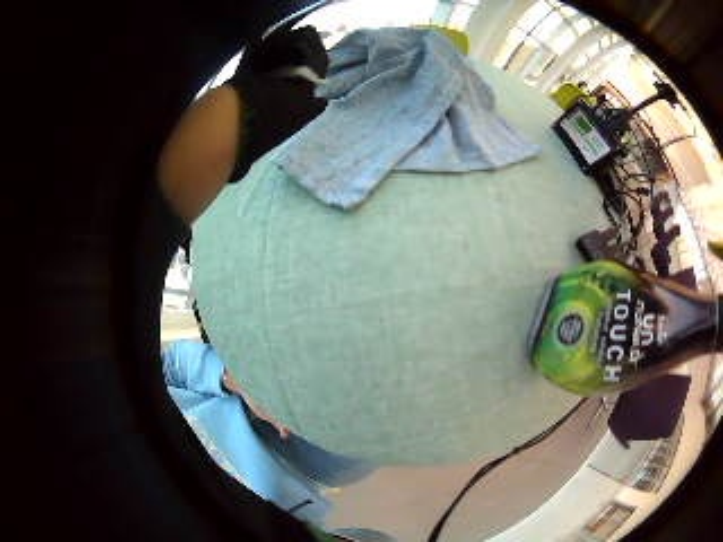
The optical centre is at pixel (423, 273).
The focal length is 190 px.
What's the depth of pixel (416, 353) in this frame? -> 0.142 m
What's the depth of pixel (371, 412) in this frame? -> 0.126 m
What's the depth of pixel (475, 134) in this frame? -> 0.178 m
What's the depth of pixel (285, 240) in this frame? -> 0.134 m
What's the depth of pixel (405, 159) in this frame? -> 0.158 m
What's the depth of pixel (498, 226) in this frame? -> 0.170 m
